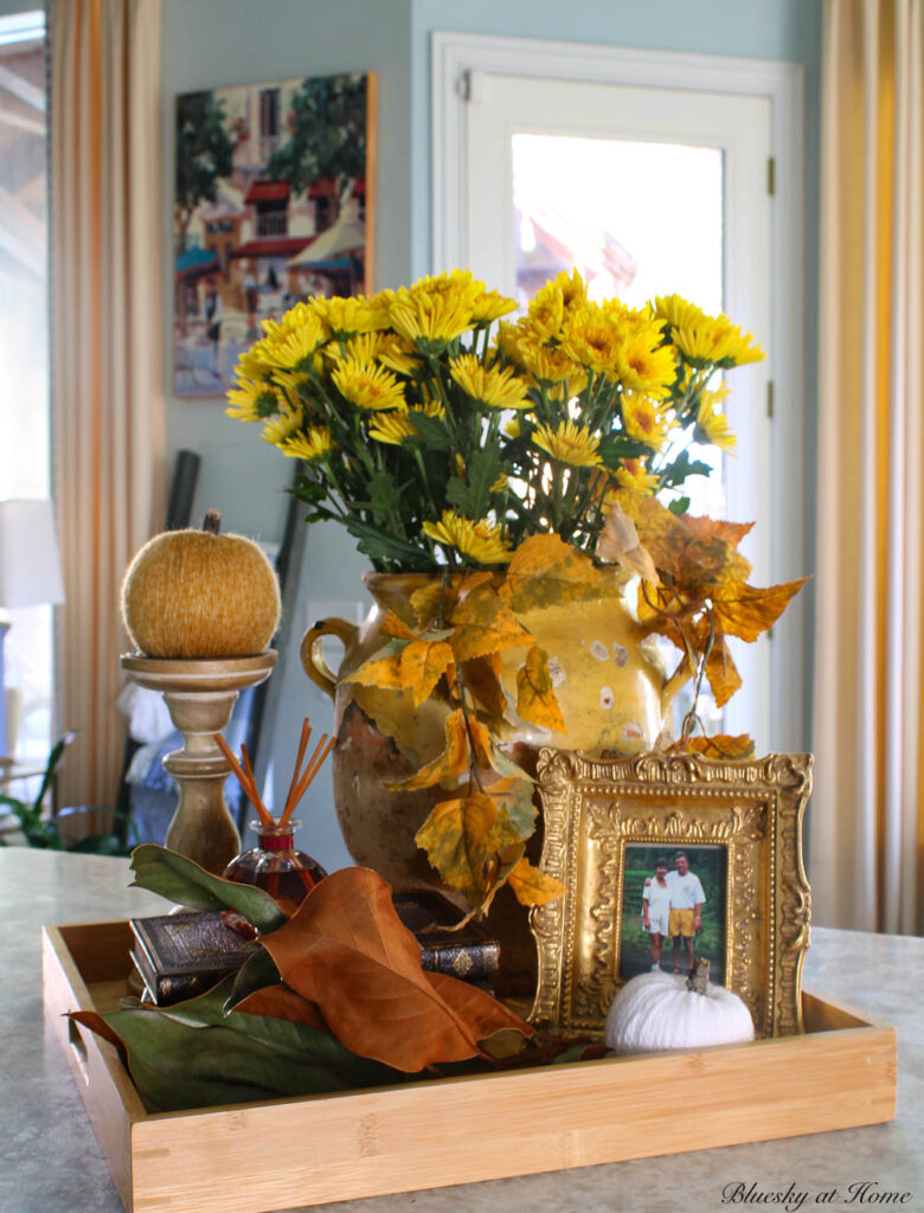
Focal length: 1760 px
What is the depth value of the decorative gourd located at (200, 595)?
1.33 m
how far is the white yarn pumpkin located at (674, 1015) from point (724, 1029) in real life
0.03 m
please estimate depth for the confit pot located at (414, 737)
1.28 m
